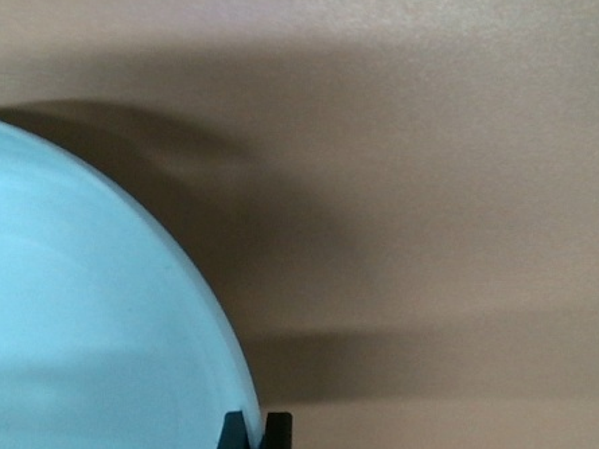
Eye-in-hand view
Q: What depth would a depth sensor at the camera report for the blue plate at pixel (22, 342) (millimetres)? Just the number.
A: 177
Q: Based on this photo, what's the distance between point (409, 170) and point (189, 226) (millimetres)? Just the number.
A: 73
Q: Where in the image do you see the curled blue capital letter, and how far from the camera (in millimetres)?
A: can't see any curled blue capital letter
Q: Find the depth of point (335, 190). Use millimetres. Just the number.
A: 164
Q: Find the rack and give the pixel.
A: can't see any rack
